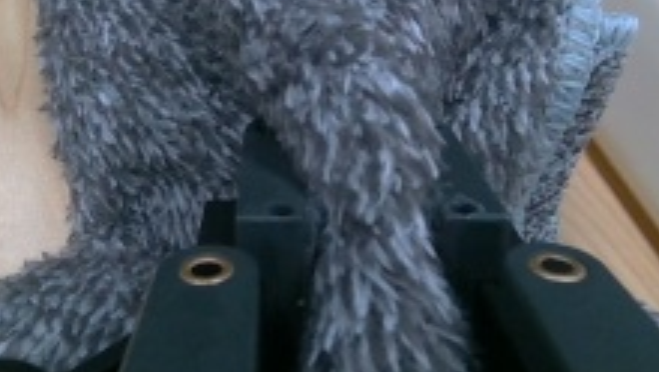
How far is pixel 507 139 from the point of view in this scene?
9.7 centimetres

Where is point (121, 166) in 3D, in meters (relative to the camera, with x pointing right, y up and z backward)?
(-0.031, 0.003, -0.096)

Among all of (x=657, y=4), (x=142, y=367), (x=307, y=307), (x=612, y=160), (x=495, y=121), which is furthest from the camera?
(x=612, y=160)

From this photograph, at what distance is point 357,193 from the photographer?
78mm

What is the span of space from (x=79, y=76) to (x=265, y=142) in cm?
3.3

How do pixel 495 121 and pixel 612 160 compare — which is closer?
pixel 495 121

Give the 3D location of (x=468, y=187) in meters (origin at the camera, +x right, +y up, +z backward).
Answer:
(0.017, 0.000, -0.082)

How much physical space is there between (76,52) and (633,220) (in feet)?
0.573

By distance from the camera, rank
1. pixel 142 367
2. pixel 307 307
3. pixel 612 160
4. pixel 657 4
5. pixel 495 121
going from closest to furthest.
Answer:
1. pixel 142 367
2. pixel 307 307
3. pixel 495 121
4. pixel 657 4
5. pixel 612 160

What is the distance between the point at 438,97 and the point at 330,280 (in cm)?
3.3

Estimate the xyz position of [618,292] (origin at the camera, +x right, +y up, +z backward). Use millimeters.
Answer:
(29, -10, -69)

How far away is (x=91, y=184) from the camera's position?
0.098m

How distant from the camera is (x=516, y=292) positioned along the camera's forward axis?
0.070 meters

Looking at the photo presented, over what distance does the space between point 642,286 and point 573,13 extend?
12.4 cm

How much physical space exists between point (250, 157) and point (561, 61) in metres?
0.049

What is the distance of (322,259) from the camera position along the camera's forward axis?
3.04 inches

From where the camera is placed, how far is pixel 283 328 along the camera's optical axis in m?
0.078

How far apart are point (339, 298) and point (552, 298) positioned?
0.022 meters

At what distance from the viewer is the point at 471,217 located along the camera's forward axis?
7.7 cm

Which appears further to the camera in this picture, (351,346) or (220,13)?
(220,13)

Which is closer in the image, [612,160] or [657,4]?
[657,4]

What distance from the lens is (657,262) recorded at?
0.201 meters

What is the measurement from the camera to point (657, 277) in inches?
7.82
